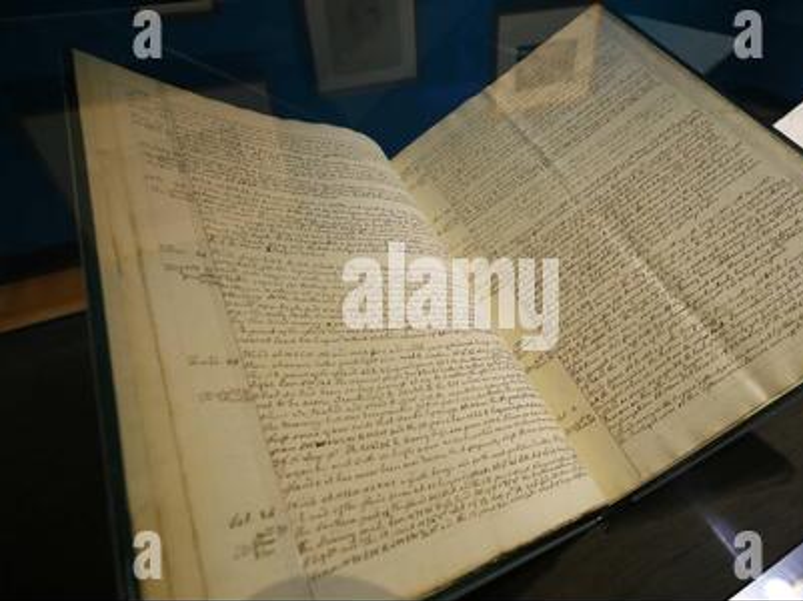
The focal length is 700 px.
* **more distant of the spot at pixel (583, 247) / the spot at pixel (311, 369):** the spot at pixel (583, 247)
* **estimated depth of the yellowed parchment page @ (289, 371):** 35.8 centimeters
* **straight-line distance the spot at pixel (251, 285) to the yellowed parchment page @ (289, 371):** 6.2 centimeters
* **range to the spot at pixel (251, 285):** 38.9 centimeters
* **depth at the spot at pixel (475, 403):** 38.4 centimeters
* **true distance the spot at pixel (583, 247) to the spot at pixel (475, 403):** 14.8 centimeters
